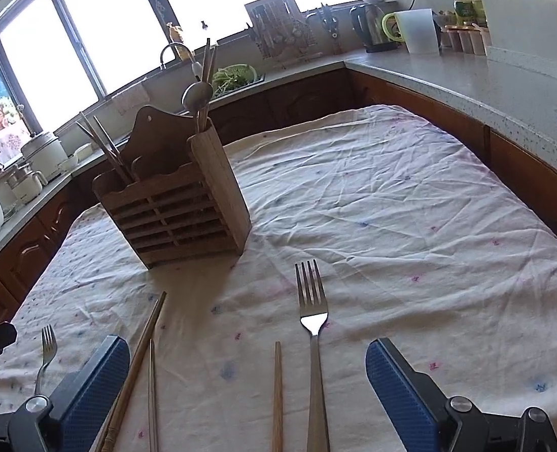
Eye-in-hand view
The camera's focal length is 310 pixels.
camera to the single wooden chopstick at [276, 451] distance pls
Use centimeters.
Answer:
15 cm
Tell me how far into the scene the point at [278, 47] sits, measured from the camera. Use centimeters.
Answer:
143 cm
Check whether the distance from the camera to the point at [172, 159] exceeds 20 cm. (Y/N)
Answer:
Y
